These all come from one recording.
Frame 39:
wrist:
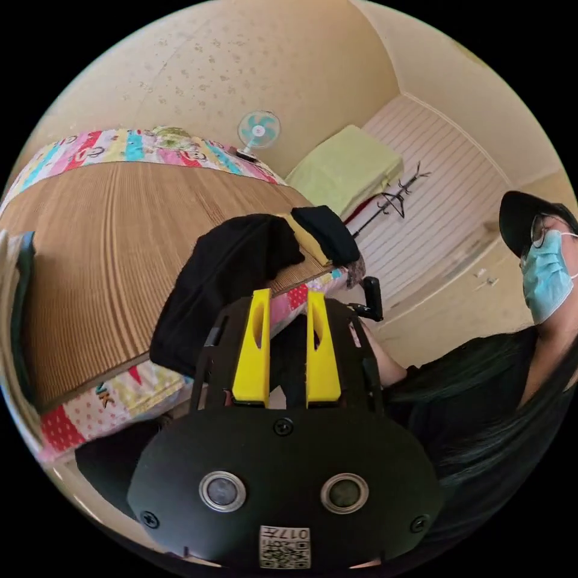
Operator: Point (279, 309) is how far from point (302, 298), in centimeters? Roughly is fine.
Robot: 11cm
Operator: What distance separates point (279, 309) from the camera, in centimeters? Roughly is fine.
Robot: 41cm
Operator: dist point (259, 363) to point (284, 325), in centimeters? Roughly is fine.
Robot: 35cm
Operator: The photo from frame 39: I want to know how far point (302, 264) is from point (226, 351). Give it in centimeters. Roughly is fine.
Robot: 55cm
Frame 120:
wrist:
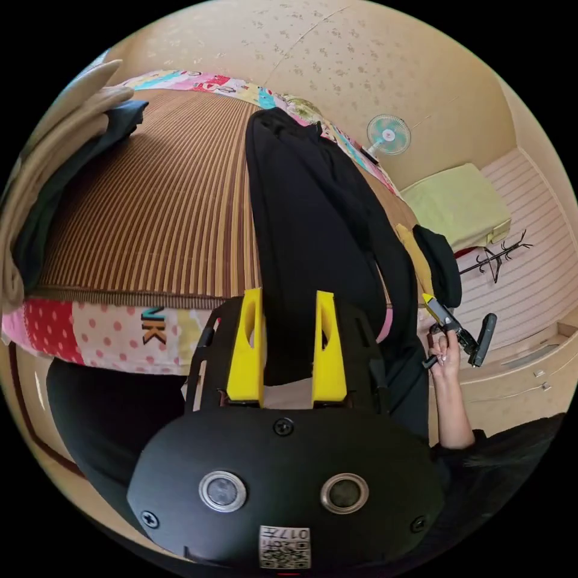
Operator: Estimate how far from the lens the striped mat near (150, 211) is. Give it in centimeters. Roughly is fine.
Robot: 14cm
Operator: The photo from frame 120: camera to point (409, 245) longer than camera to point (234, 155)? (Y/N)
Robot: Y
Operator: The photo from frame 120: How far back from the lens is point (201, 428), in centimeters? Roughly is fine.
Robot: 4cm
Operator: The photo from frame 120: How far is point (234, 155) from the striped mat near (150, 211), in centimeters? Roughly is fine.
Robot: 20cm
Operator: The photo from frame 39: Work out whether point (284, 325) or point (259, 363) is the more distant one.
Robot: Point (284, 325)
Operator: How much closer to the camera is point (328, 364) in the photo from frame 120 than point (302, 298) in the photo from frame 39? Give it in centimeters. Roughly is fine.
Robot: 42cm
